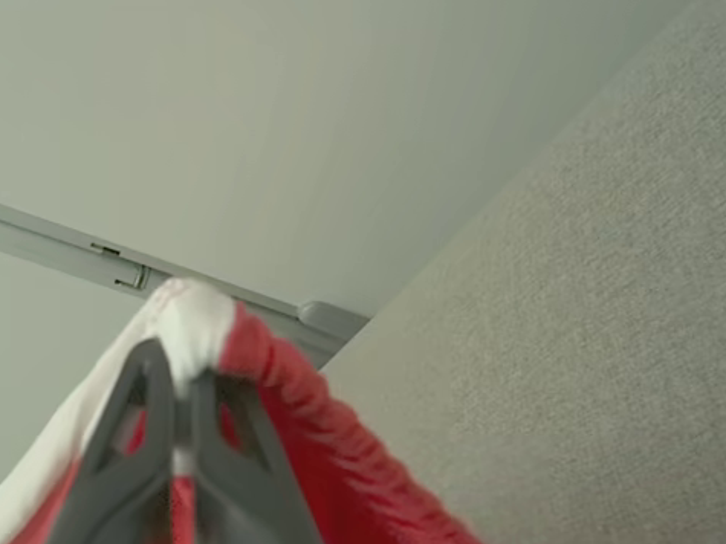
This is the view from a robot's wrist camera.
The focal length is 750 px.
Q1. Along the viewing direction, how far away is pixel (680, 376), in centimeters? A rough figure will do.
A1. I'd estimate 25 centimeters.

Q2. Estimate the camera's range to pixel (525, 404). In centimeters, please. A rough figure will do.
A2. I'd estimate 31 centimeters.

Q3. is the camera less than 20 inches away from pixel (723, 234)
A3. Yes.

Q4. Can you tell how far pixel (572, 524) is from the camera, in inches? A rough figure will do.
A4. Looks like 10 inches.

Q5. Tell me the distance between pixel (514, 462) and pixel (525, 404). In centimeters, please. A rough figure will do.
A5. 2 centimeters or so.

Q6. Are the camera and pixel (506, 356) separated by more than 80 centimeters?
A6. No.

